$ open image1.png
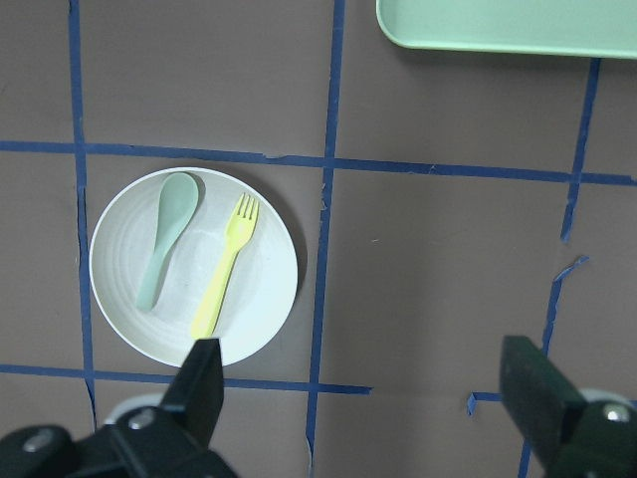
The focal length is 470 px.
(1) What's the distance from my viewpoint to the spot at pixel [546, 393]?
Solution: 11.4 cm
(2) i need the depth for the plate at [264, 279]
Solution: 47.0 cm
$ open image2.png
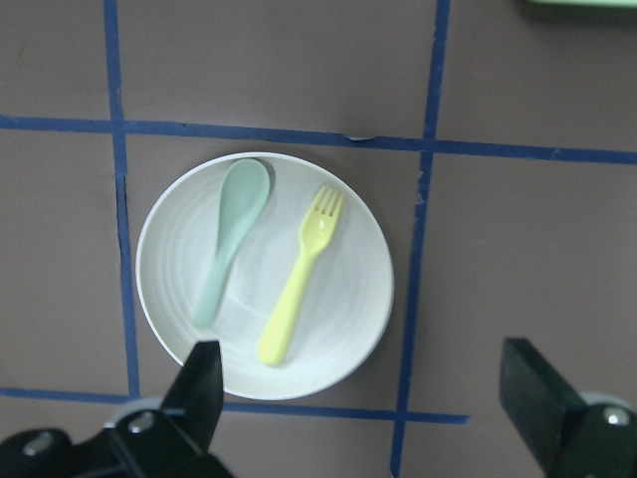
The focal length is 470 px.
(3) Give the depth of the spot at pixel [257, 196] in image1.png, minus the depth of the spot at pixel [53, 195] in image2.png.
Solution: 6.9 cm
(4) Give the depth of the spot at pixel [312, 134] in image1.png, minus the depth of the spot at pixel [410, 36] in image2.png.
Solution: 10.1 cm
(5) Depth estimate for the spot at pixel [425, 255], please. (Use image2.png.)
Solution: 38.5 cm
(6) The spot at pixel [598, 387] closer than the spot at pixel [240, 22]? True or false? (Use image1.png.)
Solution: false
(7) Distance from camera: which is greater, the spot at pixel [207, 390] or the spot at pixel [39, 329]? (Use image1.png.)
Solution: the spot at pixel [39, 329]
